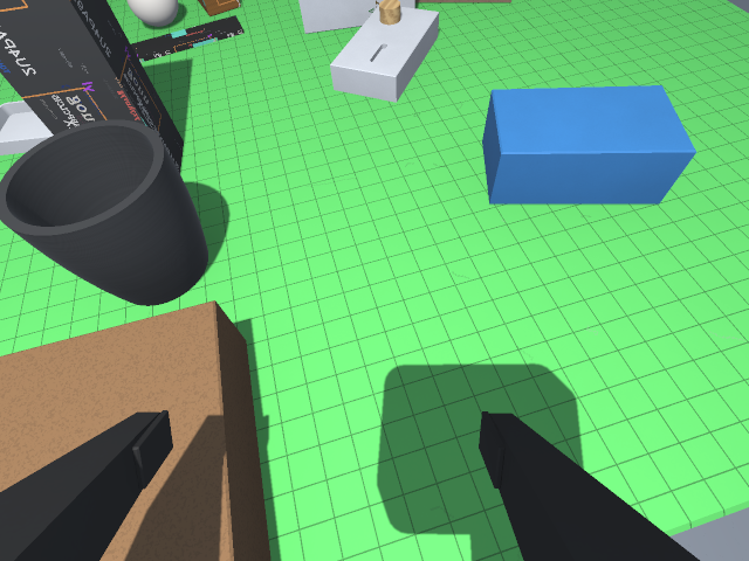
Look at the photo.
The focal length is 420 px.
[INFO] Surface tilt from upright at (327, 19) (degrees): 0 deg
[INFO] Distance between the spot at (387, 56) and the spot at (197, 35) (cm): 17.9 centimeters
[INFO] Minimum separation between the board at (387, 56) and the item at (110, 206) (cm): 14.3 centimeters
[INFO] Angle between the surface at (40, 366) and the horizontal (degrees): 0 deg
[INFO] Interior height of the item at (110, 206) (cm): 6.0 centimeters
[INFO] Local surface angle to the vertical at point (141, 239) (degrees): 3 deg
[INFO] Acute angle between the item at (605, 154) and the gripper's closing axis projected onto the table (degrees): 4 deg
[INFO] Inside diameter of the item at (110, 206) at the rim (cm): 5.8 centimeters
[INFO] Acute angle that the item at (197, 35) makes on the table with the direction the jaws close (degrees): 24 deg
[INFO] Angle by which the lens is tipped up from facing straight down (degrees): 33 deg
